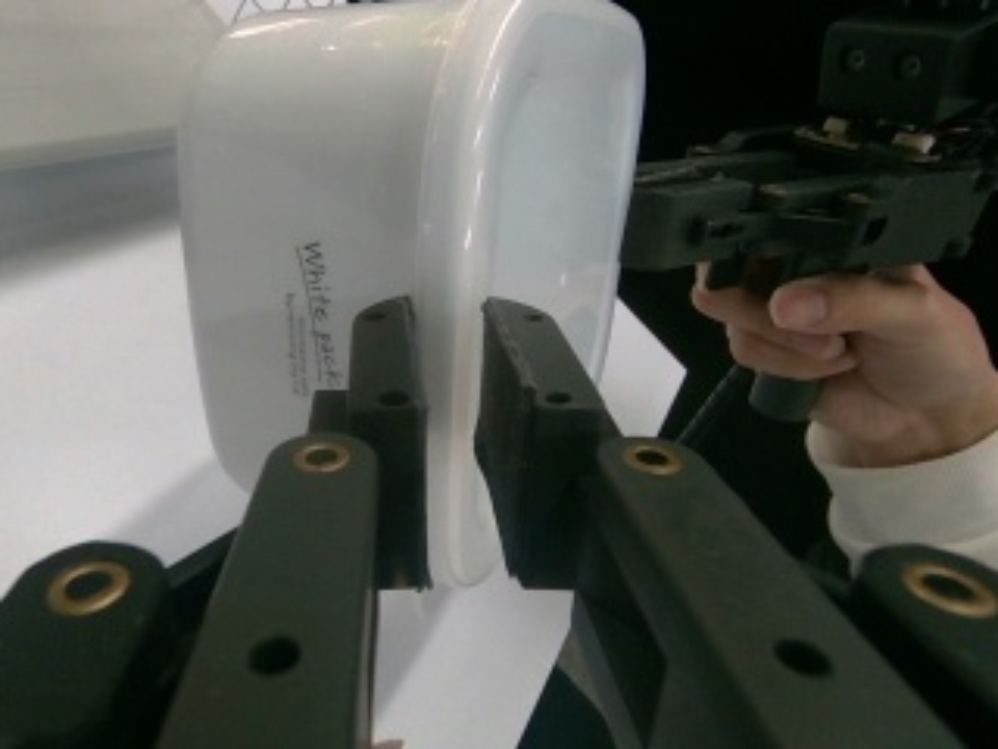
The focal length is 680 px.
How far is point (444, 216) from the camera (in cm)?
11.6
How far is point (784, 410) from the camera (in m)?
0.269
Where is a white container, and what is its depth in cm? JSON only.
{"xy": [410, 132], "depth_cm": 12.4}
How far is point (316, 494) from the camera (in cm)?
7.0
